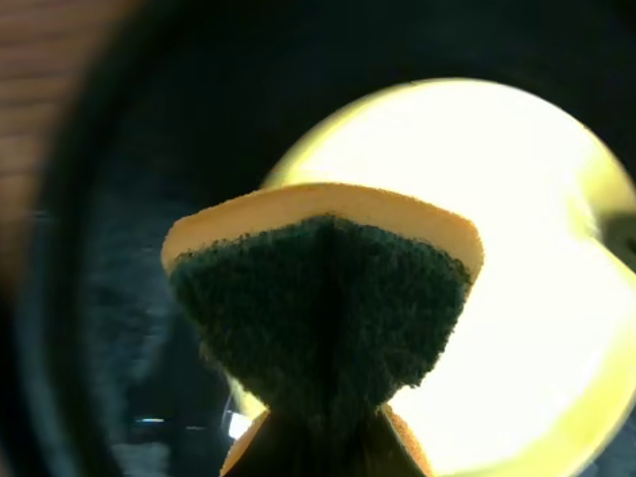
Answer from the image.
Q1. Robot, how far are your fingertips from the sponge at (324, 303) in cm? Return JSON.
A1. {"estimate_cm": 3.4}

